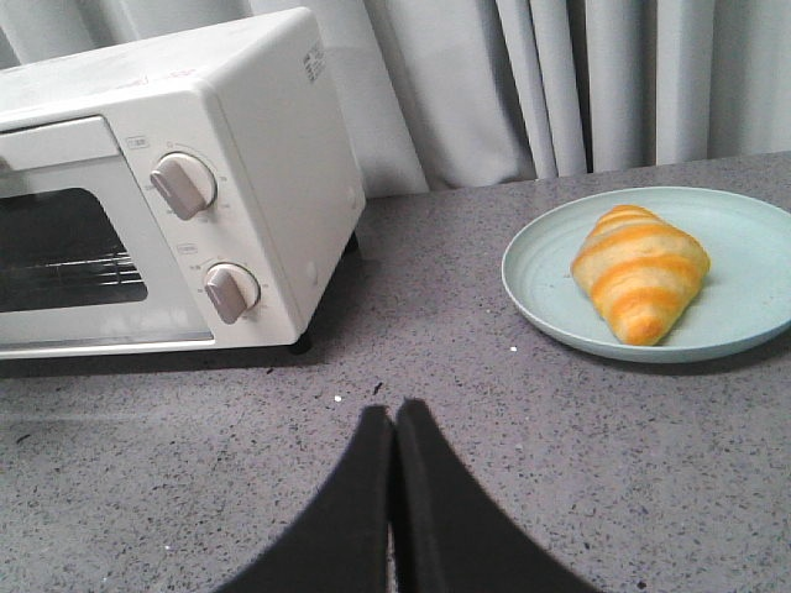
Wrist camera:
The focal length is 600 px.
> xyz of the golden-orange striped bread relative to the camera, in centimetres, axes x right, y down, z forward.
(14.8, -1.1, 37.7)
